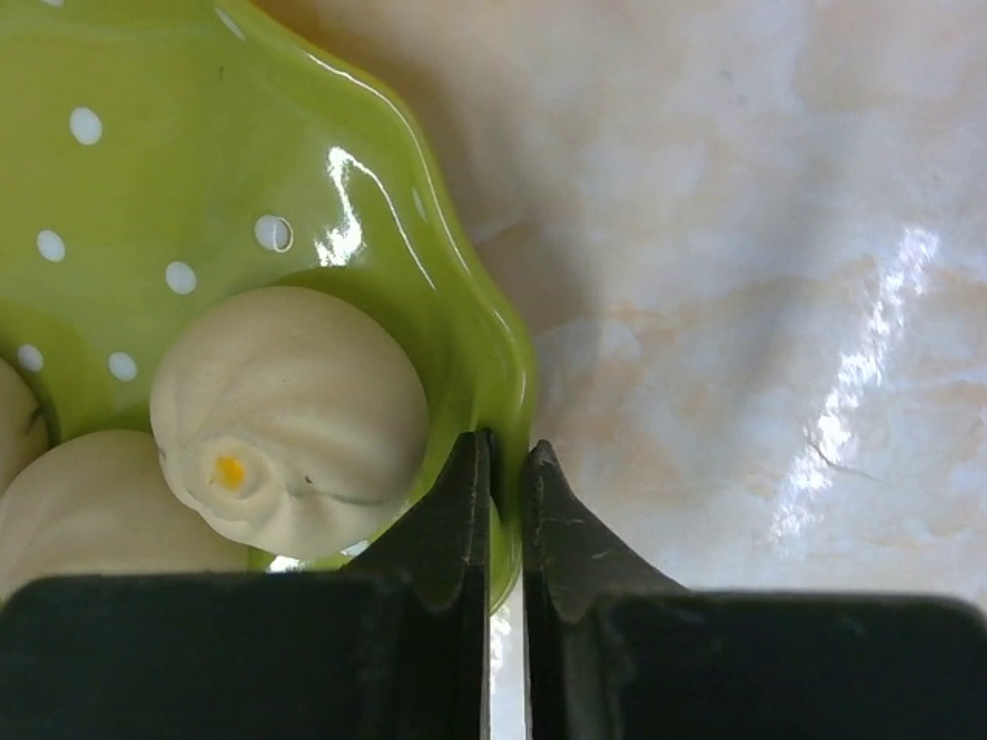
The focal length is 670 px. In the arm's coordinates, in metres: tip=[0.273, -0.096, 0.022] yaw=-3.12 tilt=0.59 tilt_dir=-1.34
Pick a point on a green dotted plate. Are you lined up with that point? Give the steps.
Green dotted plate: pixel (122, 161)
Where the gripper would land: (513, 438)
Offset right in the picture ≈ -0.090 m
Offset up in the picture ≈ 0.063 m
Picture right, in the arm's axes = (cos(yaw), sin(yaw)) = (cos(-3.12), sin(-3.12)) = (-1.000, -0.022)
Picture up, in the arm's axes = (-sin(yaw), cos(yaw)) = (0.022, -1.000)
Move = offset right × picture right + offset up × picture up = -0.090 × (-1.000, -0.022) + 0.063 × (0.022, -1.000) = (0.091, -0.061) m
Goal = tip + move = (0.273, -0.096) + (0.091, -0.061) = (0.364, -0.157) m
Length of the move = √(0.091² + (-0.061)²) = 0.110 m
Lined up (within 0.02 m)? 0.110 ≥ 0.02, so no
